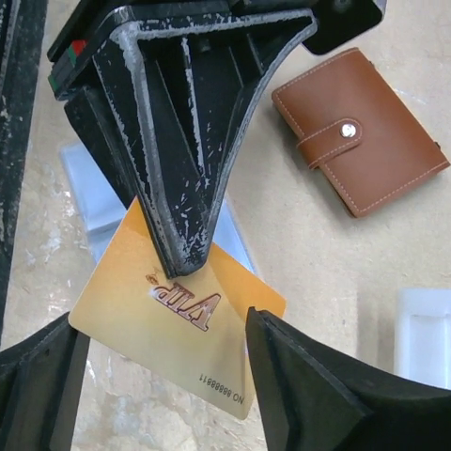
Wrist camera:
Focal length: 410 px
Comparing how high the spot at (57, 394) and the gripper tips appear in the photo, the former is lower.
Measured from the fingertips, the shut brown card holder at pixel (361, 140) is 0.188 meters away.
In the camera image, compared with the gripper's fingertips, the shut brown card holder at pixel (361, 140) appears higher.
